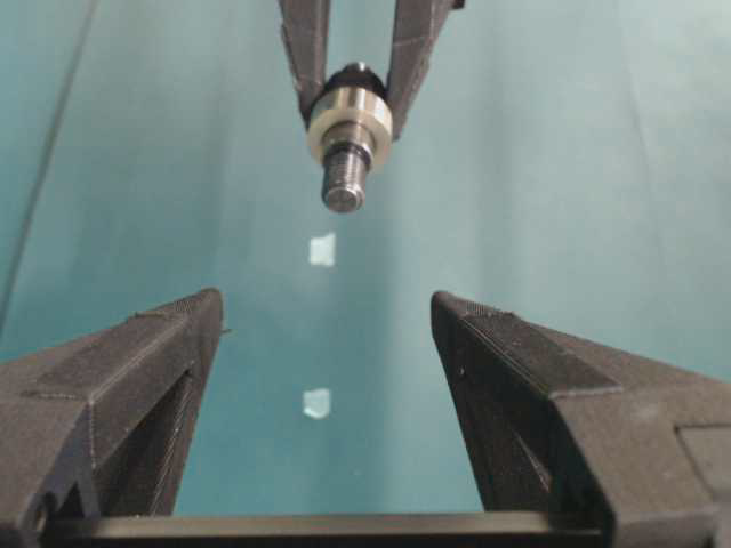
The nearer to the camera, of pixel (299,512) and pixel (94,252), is pixel (299,512).
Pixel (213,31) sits 382 mm from the camera.
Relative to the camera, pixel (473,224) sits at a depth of 330 mm.
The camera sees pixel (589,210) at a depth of 340 mm.
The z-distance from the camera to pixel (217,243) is 313 mm.
